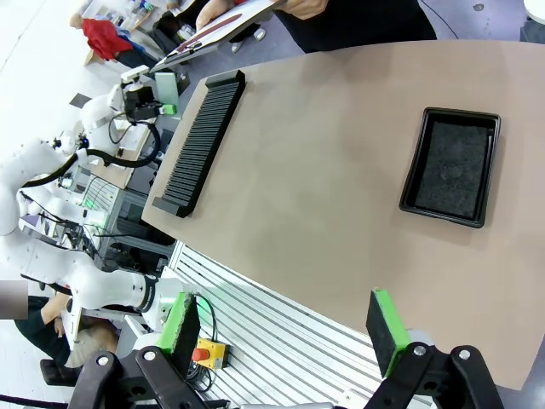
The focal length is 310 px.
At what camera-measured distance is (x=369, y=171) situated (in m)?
0.542

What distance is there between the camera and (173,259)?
1.130 meters

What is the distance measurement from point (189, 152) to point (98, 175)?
1.703m

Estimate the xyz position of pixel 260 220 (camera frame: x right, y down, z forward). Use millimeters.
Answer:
(-30, 23, 683)

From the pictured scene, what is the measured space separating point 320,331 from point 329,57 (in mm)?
669

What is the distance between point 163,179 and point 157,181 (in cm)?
4.7

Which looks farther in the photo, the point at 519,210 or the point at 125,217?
the point at 125,217

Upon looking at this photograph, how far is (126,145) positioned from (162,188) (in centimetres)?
113.1

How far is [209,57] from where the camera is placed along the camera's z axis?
135.93 inches

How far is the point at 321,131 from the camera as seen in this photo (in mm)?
647

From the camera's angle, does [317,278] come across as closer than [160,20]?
Yes

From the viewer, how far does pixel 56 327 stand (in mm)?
1887

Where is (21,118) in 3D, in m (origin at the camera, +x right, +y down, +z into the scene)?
(-3.603, -1.304, 3.169)

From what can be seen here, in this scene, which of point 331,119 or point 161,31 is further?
point 161,31

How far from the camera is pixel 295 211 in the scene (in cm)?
62.6

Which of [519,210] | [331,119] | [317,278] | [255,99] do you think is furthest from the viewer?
[255,99]

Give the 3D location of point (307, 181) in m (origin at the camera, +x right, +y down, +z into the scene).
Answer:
(0.071, -0.060, 0.629)

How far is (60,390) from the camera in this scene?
2.202m

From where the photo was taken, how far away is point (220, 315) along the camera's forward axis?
0.879 meters

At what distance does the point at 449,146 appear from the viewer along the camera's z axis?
0.443 meters

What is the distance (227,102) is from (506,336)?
35.43 inches

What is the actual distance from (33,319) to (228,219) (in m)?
2.165

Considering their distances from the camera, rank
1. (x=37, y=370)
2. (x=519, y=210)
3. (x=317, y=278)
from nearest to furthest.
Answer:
(x=519, y=210) → (x=317, y=278) → (x=37, y=370)
